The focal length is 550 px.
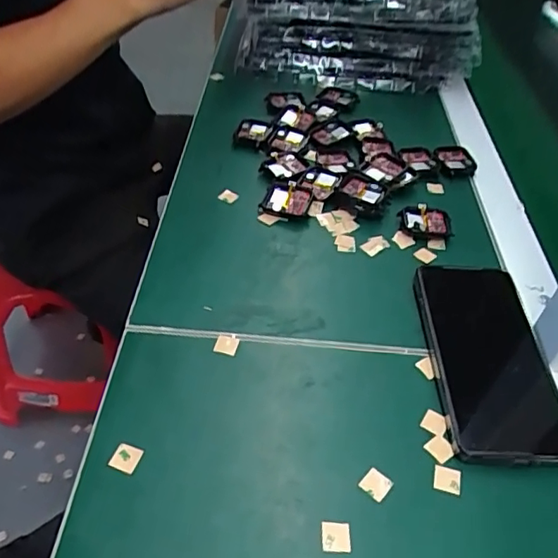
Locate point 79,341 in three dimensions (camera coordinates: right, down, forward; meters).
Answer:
(-0.473, 0.148, 1.291)

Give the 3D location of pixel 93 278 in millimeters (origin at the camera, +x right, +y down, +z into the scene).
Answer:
(-240, 0, 705)

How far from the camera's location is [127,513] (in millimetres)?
300

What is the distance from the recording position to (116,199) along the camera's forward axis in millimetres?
729

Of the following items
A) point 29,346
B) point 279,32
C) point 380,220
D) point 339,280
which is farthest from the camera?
point 29,346

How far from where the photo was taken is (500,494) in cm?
32.7

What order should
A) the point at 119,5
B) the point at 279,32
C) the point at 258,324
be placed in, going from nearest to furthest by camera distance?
the point at 258,324, the point at 119,5, the point at 279,32

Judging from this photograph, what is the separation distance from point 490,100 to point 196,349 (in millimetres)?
606

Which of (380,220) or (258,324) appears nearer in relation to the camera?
(258,324)

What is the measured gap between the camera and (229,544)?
0.958 feet

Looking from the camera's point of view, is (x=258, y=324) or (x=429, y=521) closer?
(x=429, y=521)

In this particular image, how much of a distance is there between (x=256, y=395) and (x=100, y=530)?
0.390 feet

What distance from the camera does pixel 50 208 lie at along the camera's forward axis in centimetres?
67.4

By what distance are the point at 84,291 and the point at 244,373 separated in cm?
42.1

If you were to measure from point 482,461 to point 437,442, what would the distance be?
1.11 inches

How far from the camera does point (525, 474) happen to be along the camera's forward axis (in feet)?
1.108

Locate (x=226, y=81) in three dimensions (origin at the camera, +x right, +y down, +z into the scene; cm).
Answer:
(-7.1, -26.7, 73.6)

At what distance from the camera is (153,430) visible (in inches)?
13.21

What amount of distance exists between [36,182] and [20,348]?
67.5 centimetres

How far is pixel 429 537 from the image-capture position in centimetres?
30.6

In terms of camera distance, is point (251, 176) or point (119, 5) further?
point (119, 5)

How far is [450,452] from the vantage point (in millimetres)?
339

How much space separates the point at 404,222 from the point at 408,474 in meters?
0.233
